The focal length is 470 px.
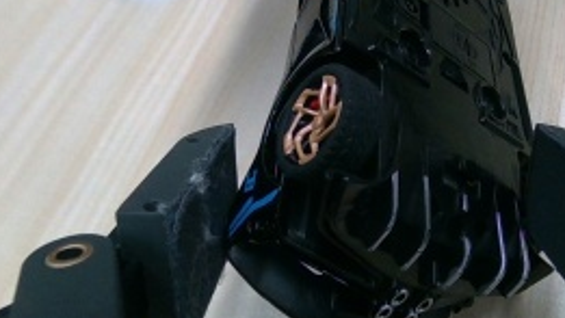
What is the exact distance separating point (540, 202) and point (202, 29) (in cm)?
16.8

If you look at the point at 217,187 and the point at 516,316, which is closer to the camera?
the point at 217,187

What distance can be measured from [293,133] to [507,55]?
0.073 m

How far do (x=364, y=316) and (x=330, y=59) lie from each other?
1.74 inches

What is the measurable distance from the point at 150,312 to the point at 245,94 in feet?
0.410

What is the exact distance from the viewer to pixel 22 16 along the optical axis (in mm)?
276

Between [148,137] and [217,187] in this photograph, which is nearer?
[217,187]

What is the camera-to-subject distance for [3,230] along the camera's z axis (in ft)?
0.659

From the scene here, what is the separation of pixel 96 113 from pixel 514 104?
0.568 feet

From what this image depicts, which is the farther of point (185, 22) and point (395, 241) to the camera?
point (185, 22)

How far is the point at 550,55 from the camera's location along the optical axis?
142 mm

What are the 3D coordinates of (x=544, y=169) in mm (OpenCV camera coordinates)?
(49, 2, 82)

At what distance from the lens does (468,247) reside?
78 millimetres

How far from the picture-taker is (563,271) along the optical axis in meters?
0.079

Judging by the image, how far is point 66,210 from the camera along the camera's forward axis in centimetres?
19.3

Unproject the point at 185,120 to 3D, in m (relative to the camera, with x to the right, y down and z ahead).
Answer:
(-0.037, -0.016, 0.191)

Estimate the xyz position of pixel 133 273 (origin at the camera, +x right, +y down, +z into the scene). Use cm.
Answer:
(-1.9, 1.5, 6.6)

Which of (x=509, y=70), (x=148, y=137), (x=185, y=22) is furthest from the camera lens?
(x=185, y=22)

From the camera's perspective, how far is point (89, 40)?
9.49 inches

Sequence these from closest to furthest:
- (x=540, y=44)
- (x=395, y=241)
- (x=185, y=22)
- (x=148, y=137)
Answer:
1. (x=395, y=241)
2. (x=540, y=44)
3. (x=148, y=137)
4. (x=185, y=22)

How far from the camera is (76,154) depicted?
0.672 ft

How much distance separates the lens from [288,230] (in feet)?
0.245
